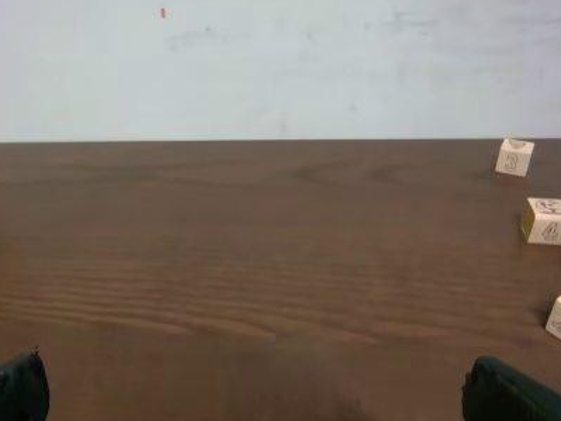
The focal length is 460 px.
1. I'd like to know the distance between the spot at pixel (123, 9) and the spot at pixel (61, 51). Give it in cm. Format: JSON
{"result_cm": 10.6}
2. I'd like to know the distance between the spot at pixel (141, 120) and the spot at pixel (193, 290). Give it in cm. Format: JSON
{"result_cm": 33.8}
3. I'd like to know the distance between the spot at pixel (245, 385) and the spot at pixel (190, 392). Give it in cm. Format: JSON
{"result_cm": 3.5}
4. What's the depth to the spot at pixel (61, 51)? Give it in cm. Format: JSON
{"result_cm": 57.7}
